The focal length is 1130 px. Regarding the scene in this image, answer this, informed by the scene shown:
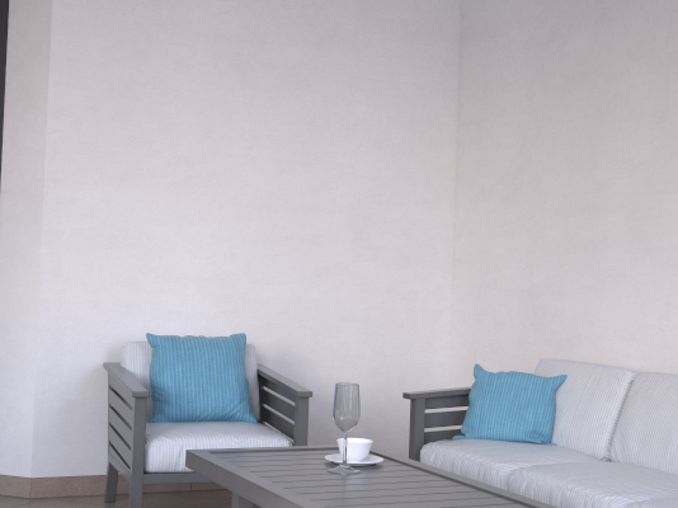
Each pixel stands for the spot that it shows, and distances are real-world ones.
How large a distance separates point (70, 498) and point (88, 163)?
5.30 ft

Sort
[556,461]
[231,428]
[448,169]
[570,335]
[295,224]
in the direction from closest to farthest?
1. [556,461]
2. [231,428]
3. [570,335]
4. [295,224]
5. [448,169]

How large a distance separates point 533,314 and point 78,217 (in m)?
2.30

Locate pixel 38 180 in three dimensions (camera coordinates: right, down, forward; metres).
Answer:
(-1.44, -0.35, 5.38)

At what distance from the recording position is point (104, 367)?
539cm

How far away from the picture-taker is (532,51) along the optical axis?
5739 millimetres

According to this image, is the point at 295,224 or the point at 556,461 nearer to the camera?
the point at 556,461

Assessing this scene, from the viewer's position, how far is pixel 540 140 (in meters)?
5.65

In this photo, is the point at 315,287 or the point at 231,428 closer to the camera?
the point at 231,428

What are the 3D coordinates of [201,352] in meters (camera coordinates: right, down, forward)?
(-0.64, 0.46, 5.25)

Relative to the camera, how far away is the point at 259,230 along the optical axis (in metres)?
5.85

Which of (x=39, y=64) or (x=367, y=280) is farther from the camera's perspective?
(x=367, y=280)

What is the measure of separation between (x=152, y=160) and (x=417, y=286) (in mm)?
1642

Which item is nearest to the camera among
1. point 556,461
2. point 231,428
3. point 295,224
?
point 556,461

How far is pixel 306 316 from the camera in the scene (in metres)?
5.96

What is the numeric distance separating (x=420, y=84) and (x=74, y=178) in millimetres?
2014

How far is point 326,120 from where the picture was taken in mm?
6016

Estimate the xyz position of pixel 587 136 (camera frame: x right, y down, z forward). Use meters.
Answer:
(1.17, -0.55, 5.31)

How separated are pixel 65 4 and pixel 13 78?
0.44 m

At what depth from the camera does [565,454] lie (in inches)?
184

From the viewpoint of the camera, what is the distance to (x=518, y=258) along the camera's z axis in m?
5.78

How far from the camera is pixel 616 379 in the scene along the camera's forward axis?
4757 millimetres

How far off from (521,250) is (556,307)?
1.37 ft
